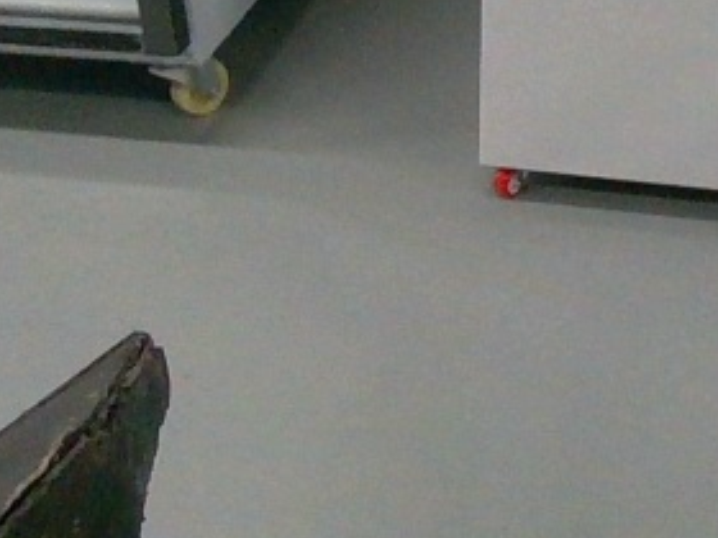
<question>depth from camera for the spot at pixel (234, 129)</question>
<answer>114.2 centimetres.</answer>
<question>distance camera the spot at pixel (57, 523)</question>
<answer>8.4 centimetres.</answer>
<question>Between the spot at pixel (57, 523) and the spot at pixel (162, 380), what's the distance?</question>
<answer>2.4 centimetres.</answer>
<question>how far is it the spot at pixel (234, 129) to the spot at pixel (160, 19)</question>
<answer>19.5 centimetres.</answer>
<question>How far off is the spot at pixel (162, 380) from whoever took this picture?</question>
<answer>10.6 centimetres.</answer>
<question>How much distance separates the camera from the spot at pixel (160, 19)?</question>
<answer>97.1 centimetres.</answer>
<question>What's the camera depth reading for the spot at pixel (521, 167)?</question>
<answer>93.7 centimetres.</answer>
